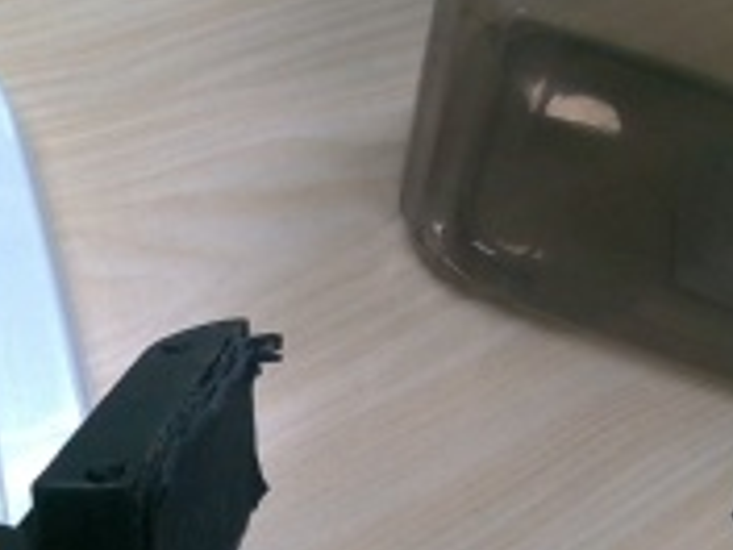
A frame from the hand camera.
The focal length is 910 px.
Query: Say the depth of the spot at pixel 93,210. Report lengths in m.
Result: around 0.217 m
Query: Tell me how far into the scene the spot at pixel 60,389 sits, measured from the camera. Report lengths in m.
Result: around 0.175 m
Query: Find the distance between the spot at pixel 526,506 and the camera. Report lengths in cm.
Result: around 18.6 cm
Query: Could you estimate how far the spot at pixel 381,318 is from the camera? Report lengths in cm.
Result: around 21.0 cm
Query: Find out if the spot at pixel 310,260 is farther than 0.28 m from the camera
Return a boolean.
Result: false
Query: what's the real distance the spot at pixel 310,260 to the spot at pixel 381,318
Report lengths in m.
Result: around 0.023 m
